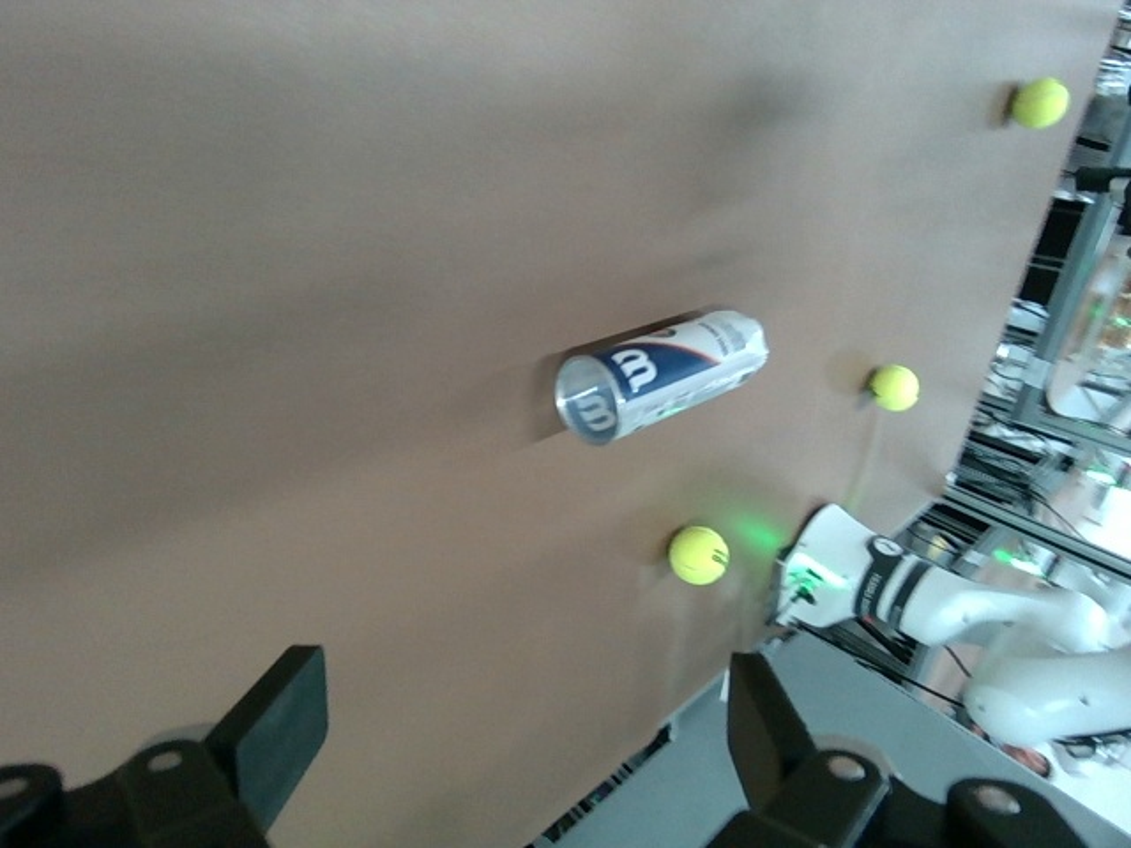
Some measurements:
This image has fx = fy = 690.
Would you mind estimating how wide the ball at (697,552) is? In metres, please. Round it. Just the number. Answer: 0.07
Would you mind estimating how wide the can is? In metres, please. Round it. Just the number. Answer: 0.07
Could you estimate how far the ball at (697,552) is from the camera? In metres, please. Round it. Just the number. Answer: 0.78
